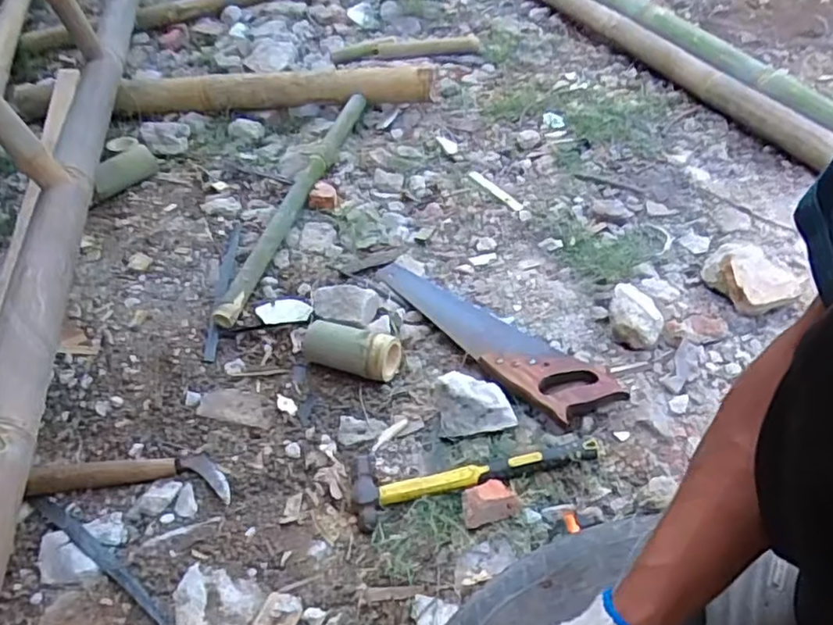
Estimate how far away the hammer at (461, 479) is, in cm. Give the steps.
Edge pixels: (357, 517), (595, 439)
Real size across the view ≈ 32.6 cm
Apparent size = √((595 − 357)² + (517 − 439)²) = 250 px
Focal length ≈ 630 px
Distance from the camera = focal length × real size / apparent size = 630 × 32.6 / 250 = 82.2 cm
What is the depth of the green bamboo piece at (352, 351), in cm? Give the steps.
Edge pixels: (302, 339), (401, 362)
Real size across the view ≈ 15.5 cm
Apparent size = √((401 − 302)² + (362 − 339)²) = 102 px
Distance from the camera = focal length × real size / apparent size = 630 × 15.5 / 102 = 95.7 cm
